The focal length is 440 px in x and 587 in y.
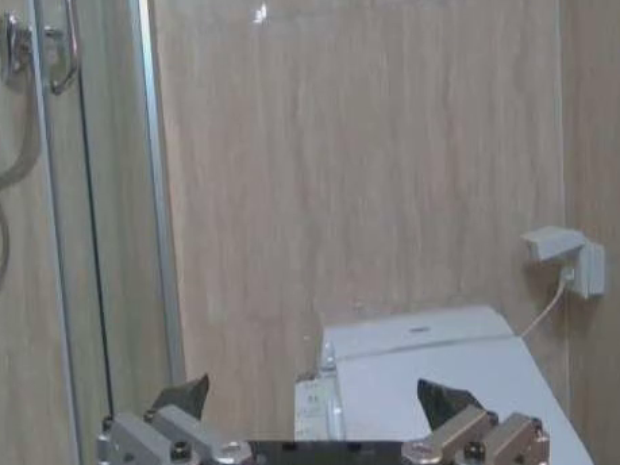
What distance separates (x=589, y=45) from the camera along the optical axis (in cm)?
108.3

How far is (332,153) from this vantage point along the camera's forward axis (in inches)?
46.26

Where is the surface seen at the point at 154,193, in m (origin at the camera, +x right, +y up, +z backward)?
(-0.410, 0.075, -1.142)

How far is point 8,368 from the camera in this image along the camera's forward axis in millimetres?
1143

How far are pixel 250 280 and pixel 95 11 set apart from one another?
23.60 inches

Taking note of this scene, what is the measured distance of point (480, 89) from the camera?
1.185 meters

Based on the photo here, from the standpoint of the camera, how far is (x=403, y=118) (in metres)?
1.180

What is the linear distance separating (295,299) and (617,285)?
762 millimetres

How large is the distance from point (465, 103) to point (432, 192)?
19.6 centimetres

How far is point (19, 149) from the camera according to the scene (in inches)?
44.97

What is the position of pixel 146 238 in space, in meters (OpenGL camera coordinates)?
(-0.416, -0.012, -1.096)

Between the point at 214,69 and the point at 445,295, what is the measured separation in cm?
76.5

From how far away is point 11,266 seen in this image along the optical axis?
45.07 inches

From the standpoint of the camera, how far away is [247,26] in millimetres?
1163

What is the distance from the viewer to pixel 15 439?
1.143 m

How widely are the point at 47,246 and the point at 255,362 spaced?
59.4cm

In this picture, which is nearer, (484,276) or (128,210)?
(128,210)

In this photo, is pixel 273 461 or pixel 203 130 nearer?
pixel 273 461

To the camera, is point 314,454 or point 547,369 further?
point 547,369

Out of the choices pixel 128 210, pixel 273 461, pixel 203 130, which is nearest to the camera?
pixel 273 461

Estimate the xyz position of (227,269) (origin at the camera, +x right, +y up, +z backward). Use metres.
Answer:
(-0.224, -0.076, -1.172)

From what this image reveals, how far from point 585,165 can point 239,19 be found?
920 millimetres

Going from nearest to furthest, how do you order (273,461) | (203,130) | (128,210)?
(273,461), (128,210), (203,130)
